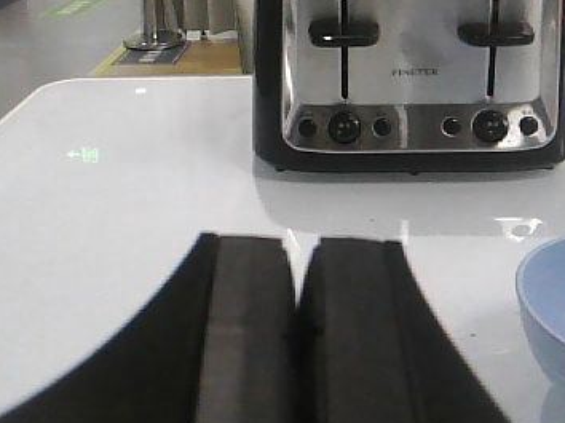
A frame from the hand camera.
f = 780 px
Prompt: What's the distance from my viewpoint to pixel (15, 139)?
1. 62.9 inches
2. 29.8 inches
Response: 2.

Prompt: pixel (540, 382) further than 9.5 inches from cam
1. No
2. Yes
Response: 2.

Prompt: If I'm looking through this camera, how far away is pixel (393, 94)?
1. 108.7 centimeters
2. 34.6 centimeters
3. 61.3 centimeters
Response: 3.

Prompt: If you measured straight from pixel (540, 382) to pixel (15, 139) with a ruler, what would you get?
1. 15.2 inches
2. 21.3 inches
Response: 2.

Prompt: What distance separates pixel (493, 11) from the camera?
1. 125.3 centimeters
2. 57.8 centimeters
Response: 2.

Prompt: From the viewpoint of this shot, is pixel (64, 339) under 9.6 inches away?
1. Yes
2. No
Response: 2.

